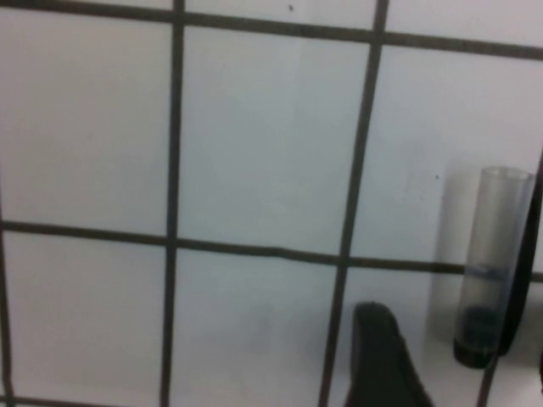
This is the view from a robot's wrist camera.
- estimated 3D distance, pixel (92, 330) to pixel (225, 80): 4.9 inches
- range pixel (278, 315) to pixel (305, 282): 0.7 inches
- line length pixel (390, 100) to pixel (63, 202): 5.5 inches
